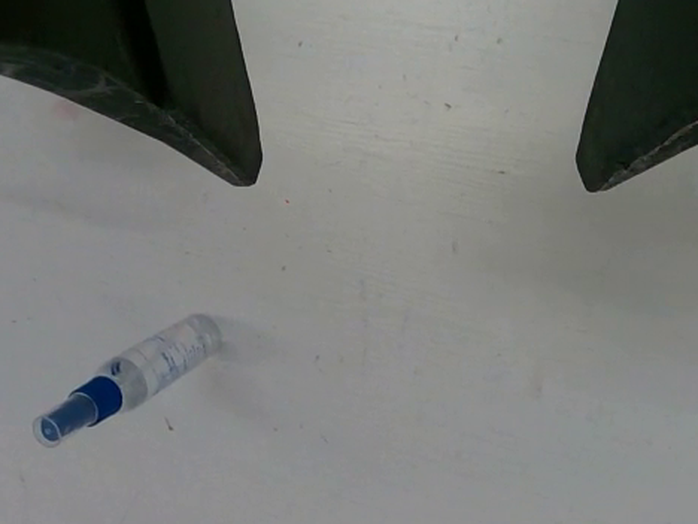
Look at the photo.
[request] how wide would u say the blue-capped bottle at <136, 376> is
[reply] 31 millimeters
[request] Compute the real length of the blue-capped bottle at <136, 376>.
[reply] 129 millimeters
